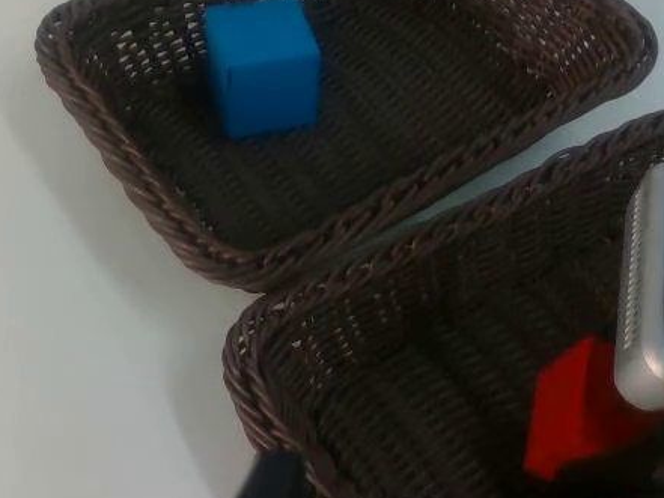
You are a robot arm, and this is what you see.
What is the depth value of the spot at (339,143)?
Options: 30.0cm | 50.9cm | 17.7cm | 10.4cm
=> 50.9cm
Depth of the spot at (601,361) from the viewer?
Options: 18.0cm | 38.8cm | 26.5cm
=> 38.8cm
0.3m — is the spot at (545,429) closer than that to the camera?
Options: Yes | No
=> No
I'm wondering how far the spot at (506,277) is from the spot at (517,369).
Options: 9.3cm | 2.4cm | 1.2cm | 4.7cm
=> 4.7cm
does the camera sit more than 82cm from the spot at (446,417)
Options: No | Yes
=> No
